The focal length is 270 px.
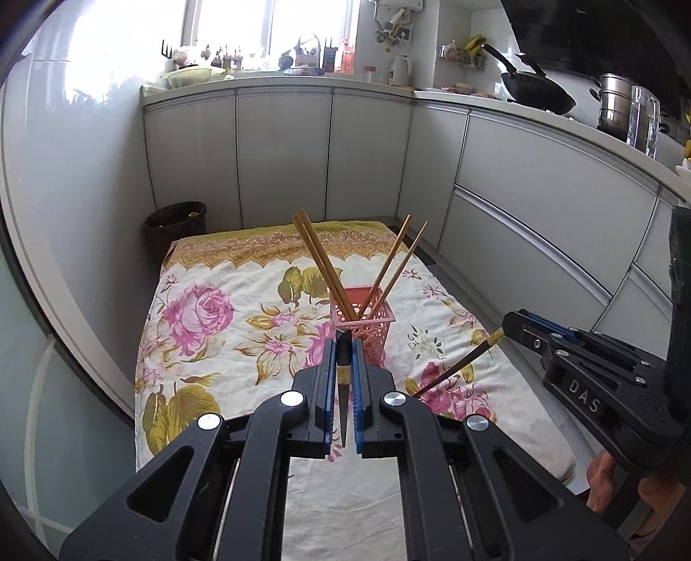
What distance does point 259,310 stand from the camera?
0.458 m

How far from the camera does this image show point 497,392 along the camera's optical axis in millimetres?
345

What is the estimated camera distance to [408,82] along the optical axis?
131.5 centimetres

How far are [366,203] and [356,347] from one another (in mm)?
1280

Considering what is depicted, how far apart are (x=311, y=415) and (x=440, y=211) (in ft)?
3.714

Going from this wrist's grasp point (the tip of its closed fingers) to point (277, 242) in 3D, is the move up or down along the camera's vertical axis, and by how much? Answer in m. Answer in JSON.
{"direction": "up", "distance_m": 0.132}

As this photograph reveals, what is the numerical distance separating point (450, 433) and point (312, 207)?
1.237 meters

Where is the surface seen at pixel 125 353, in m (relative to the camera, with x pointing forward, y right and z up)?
(0.530, -0.611, -0.196)

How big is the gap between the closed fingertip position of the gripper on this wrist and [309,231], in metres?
0.240

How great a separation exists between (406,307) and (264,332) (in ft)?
0.866

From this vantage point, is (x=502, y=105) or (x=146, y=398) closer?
(x=146, y=398)

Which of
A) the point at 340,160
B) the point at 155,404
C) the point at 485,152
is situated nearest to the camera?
the point at 155,404

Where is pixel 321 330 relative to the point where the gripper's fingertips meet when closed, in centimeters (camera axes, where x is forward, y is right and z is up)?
(31.0, -3.9, -4.5)

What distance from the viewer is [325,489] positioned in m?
0.235

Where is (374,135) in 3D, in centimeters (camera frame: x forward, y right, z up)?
(109.2, 13.1, 67.9)

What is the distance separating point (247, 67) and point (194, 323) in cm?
154.5

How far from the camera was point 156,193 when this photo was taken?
0.883 m

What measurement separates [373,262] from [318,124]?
29.47 inches

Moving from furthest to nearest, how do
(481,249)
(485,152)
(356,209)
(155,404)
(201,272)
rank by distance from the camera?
(356,209) → (481,249) → (485,152) → (201,272) → (155,404)

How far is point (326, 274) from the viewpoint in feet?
1.158

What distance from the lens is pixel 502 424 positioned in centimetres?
29.9

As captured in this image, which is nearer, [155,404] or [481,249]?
[155,404]

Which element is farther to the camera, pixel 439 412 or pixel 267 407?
pixel 439 412

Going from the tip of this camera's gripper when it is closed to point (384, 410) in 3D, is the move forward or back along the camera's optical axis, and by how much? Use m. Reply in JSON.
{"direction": "back", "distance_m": 0.056}

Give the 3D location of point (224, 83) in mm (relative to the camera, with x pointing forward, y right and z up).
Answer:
(730, -464, 765)

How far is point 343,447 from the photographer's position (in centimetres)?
28.1

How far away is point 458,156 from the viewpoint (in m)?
0.889
